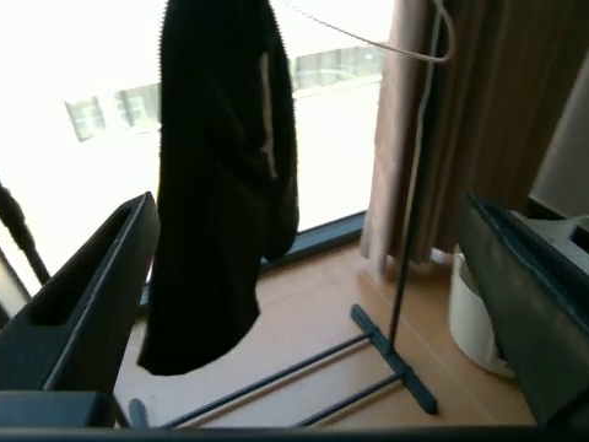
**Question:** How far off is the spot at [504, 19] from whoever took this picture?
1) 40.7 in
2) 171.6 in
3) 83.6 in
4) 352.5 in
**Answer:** 1

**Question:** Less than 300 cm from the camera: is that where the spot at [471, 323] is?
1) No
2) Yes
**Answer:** 2

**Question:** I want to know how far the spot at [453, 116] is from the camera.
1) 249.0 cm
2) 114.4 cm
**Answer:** 2

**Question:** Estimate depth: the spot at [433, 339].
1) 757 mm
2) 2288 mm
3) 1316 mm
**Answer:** 3

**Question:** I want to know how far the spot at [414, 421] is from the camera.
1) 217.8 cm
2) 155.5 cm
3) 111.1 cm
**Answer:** 3

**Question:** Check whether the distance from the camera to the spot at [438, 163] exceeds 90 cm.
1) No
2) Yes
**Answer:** 2

